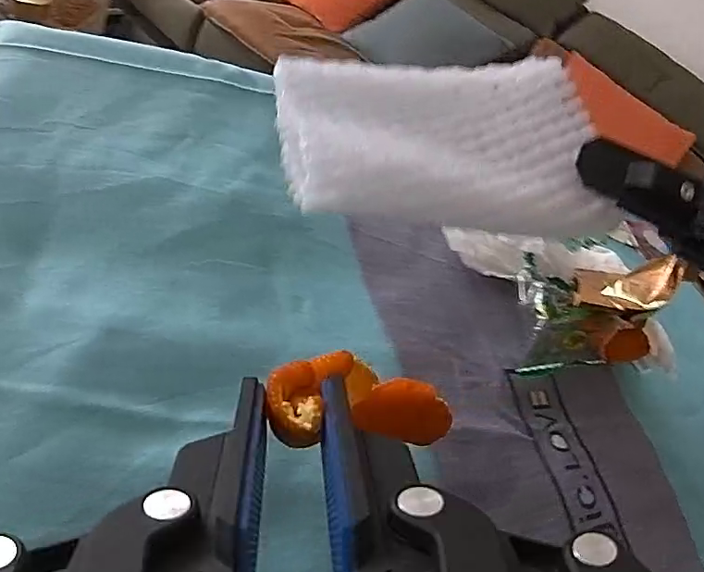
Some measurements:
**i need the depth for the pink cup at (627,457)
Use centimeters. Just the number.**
Can't see any pink cup.

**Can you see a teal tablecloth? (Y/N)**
Y.

